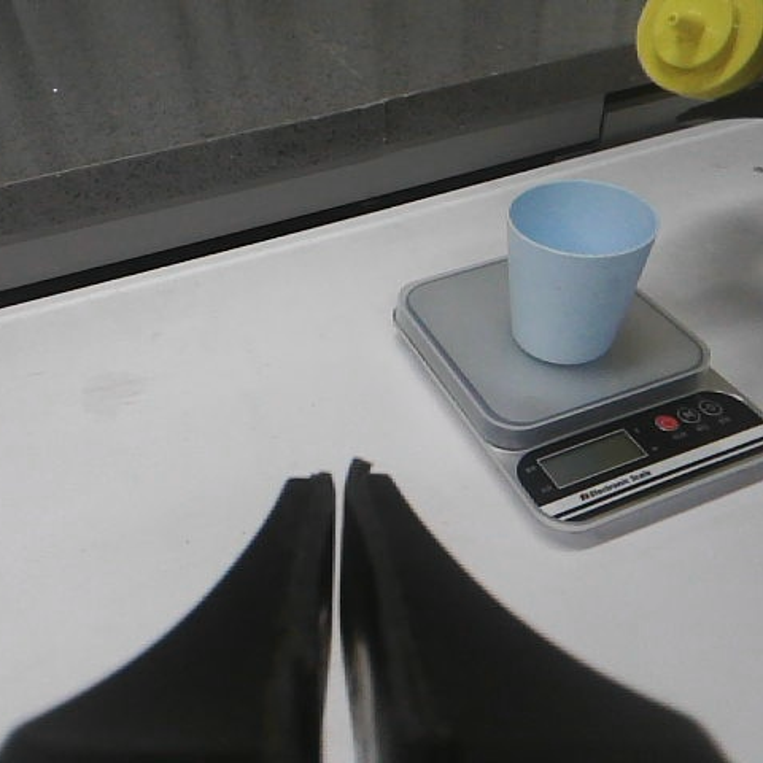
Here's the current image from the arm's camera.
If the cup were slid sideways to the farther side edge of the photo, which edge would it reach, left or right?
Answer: Left
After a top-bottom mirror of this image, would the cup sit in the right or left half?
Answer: Right
